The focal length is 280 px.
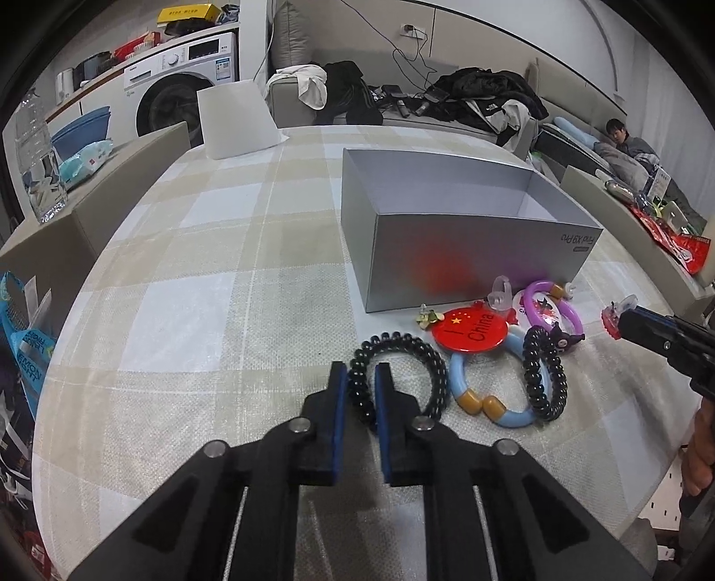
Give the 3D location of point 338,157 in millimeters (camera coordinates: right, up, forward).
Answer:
(-25, 195, 328)

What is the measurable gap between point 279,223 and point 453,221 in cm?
14.7

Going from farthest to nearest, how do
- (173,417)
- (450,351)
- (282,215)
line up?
(282,215)
(450,351)
(173,417)

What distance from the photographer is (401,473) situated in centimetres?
6.6

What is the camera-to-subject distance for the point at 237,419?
4.33 inches

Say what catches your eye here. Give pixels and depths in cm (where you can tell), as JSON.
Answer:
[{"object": "black coil bracelet", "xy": [440, 375]}, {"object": "white folded sheet", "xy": [237, 120], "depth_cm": 30.3}, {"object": "purple bangle", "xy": [569, 310]}, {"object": "person", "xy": [625, 138]}, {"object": "open grey box", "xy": [468, 250], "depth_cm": 13.4}, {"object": "blue bangle", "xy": [514, 417]}]

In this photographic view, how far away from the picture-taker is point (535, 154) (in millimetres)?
1478

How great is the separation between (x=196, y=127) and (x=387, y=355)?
4.565ft

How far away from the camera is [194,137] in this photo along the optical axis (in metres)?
0.93

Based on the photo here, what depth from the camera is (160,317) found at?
0.14 m

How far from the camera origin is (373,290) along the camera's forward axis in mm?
144

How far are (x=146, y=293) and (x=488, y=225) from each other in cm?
22.1

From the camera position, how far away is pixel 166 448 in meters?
0.09

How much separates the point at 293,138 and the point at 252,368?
0.42 meters

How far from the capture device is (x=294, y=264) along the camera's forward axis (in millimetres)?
181

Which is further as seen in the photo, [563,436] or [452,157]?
[452,157]

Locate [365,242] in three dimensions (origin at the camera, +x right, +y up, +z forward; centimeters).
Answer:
(0.4, 3.1, 13.5)

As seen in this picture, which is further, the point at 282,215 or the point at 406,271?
the point at 282,215
